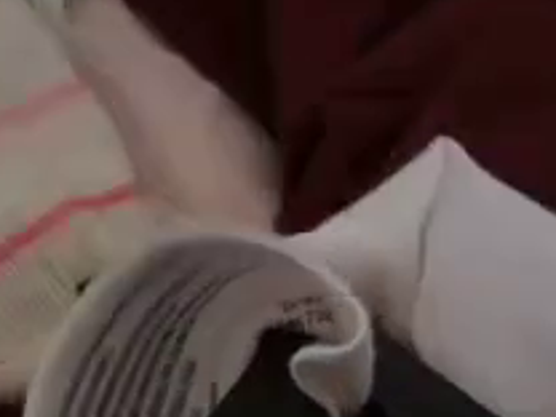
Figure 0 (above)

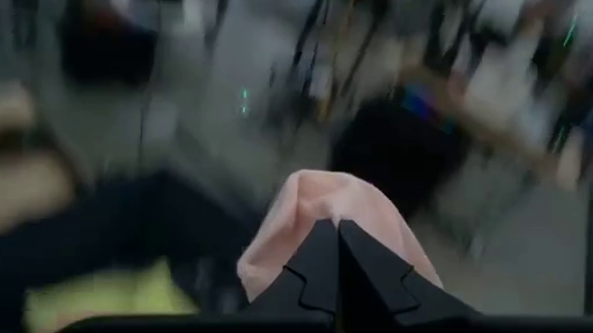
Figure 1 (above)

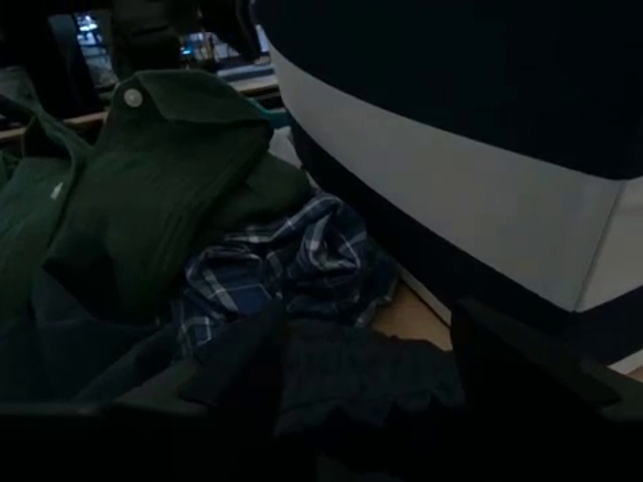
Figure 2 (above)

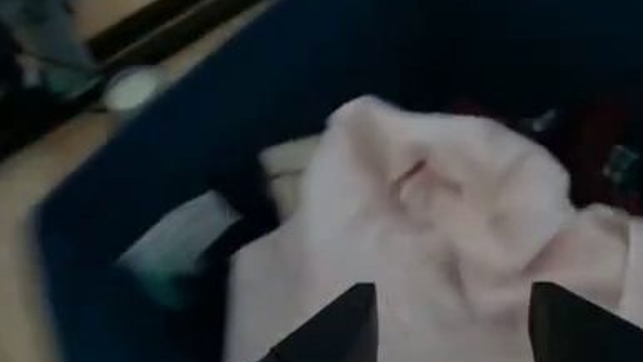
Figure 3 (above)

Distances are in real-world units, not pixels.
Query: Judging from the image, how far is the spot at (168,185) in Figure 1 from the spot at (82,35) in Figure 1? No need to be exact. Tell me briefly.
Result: 1826 mm
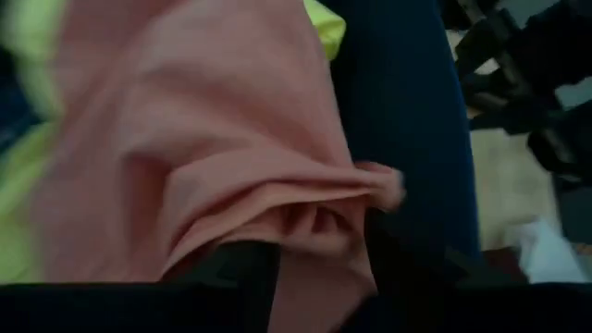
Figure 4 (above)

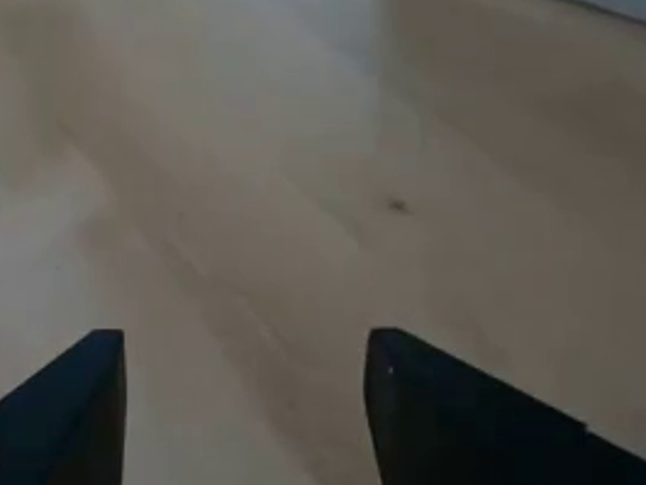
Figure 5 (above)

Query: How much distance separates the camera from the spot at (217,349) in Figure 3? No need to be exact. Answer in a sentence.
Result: The spot at (217,349) in Figure 3 sits about 272 mm away.
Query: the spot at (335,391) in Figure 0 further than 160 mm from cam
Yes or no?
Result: no
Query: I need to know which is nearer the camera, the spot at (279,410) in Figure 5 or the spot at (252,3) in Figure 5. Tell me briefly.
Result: Looks like the spot at (279,410) in Figure 5.
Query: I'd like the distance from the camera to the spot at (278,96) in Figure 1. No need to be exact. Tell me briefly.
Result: Maybe 2730 mm.
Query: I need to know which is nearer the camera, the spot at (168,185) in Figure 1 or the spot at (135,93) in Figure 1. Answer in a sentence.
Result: I'd say the spot at (168,185) in Figure 1.
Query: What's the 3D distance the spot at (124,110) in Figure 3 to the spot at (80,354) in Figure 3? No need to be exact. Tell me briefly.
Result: roughly 431 mm
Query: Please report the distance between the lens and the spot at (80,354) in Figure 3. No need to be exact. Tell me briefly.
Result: Somewhere near 198 mm.
